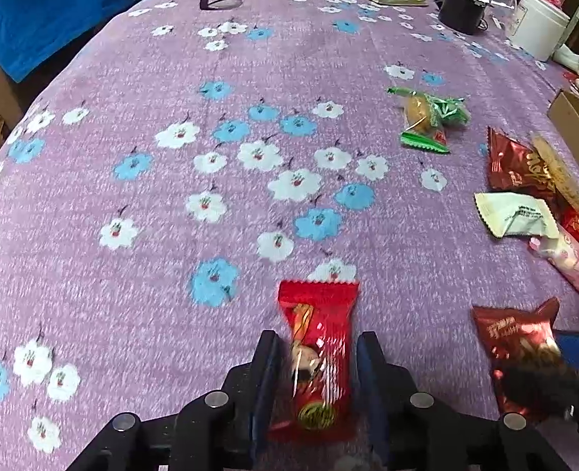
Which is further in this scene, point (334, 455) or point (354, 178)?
point (354, 178)

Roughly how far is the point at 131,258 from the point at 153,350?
46mm

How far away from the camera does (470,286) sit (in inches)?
5.63

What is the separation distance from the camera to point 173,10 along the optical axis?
27.1 cm

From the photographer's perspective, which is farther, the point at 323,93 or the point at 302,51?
the point at 302,51

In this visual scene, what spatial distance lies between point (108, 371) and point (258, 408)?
0.081 metres

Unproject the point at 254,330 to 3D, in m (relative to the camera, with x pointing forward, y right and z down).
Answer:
(0.128, -0.015, 0.040)

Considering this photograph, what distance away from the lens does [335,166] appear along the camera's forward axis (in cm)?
17.4

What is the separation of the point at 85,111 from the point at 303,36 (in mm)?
199

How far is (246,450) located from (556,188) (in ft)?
0.748

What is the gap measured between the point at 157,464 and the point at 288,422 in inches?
2.21

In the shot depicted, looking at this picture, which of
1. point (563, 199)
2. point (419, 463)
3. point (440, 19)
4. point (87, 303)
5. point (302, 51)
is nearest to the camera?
point (419, 463)

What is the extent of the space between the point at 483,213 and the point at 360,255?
86 mm

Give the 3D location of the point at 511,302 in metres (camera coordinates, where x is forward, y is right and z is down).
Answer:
(0.139, 0.123, 0.035)

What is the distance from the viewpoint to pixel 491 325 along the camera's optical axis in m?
0.120

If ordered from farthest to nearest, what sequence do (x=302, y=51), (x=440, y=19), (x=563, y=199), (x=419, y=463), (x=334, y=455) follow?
(x=440, y=19) → (x=302, y=51) → (x=563, y=199) → (x=334, y=455) → (x=419, y=463)

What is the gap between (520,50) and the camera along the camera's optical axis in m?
0.323

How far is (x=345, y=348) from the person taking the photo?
11.2 centimetres

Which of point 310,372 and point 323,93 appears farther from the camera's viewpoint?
point 323,93

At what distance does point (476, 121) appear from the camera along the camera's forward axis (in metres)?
0.213

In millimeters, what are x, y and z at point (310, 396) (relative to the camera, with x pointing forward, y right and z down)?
(103, 7, 58)

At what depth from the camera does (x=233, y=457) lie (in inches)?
2.38

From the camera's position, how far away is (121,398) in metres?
0.106
